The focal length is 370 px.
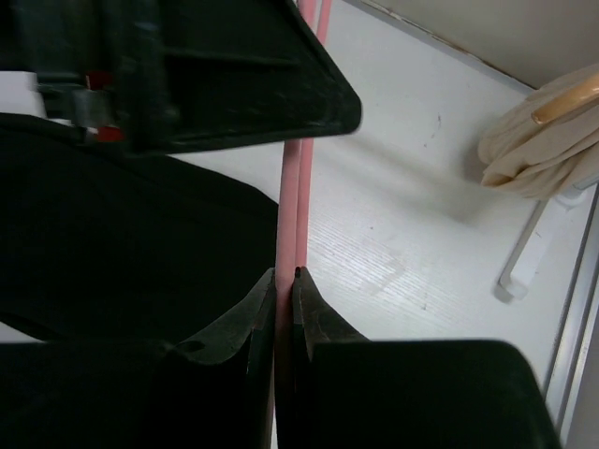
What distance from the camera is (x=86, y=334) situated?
0.405 m

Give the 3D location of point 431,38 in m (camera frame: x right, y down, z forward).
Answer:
(0.214, -0.309, 0.601)

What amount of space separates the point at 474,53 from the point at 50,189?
2.161 feet

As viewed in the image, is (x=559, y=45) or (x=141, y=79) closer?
(x=141, y=79)

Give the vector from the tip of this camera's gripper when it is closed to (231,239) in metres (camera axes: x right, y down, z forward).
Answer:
(-0.080, -0.004, 0.302)

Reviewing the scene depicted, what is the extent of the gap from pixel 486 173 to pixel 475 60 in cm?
26.9

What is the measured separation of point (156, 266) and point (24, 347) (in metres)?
0.423

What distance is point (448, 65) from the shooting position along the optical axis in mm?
585

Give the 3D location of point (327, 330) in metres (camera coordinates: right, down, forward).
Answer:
(0.006, 0.023, 0.083)

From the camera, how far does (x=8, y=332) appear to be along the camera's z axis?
409mm

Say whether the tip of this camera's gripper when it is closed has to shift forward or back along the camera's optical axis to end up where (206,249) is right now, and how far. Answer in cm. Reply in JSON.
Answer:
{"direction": "forward", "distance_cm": 29.5}

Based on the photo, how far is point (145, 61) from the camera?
3.45 inches

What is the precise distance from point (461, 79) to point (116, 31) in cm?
60.8

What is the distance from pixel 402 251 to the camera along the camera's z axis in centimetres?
49.4

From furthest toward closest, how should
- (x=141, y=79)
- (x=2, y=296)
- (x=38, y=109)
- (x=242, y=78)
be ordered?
(x=38, y=109) > (x=2, y=296) > (x=242, y=78) > (x=141, y=79)

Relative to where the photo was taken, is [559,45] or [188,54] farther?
[559,45]

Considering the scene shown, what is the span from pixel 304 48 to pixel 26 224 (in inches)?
16.99

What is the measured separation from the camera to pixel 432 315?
476mm

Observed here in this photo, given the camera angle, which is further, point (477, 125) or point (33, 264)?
point (477, 125)

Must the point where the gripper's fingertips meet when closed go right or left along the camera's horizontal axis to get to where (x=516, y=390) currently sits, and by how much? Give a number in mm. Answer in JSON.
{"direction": "right", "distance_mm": 23}

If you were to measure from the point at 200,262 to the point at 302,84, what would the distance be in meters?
0.350

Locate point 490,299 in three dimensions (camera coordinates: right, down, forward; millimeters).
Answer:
(253, 97, 491)

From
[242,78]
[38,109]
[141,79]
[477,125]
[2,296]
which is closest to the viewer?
[141,79]

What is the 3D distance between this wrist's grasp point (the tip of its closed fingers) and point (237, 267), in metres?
0.305

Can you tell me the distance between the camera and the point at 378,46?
57.8cm

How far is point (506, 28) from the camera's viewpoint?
55.4 cm

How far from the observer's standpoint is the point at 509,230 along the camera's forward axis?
0.521m
